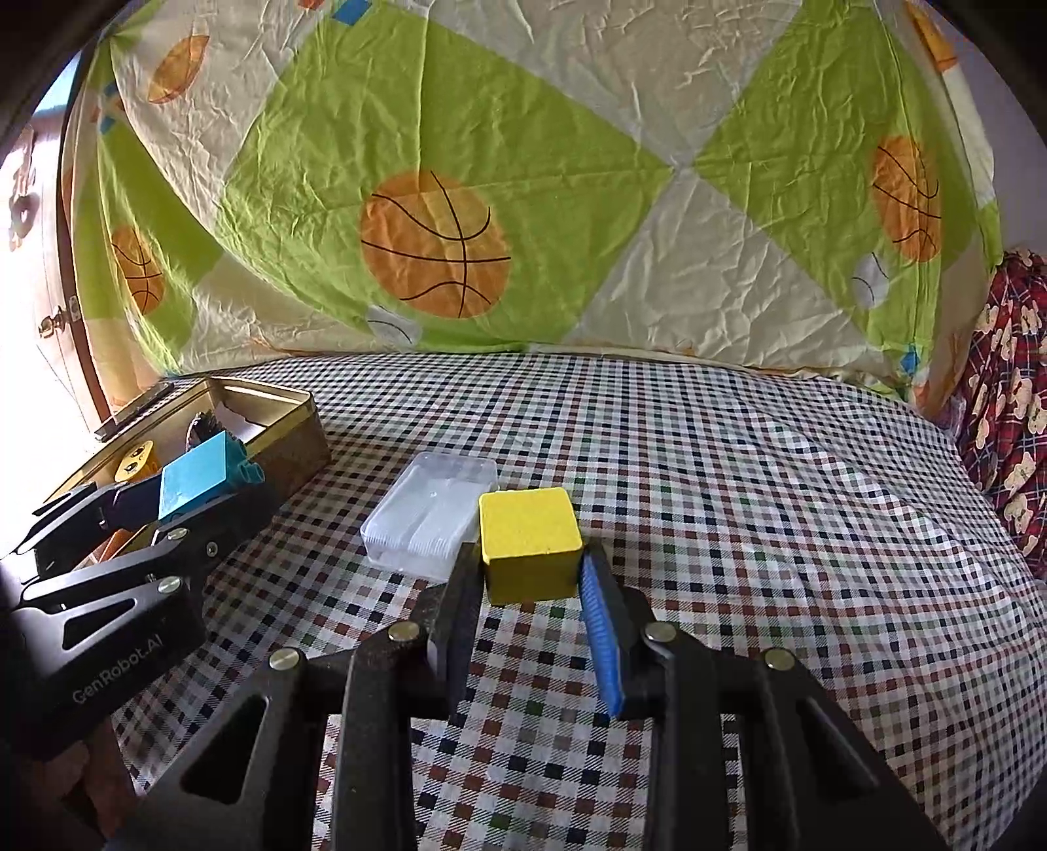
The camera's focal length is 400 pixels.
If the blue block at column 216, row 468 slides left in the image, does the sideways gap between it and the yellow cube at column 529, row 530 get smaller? no
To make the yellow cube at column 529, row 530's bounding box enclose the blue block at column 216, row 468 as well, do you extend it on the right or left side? left
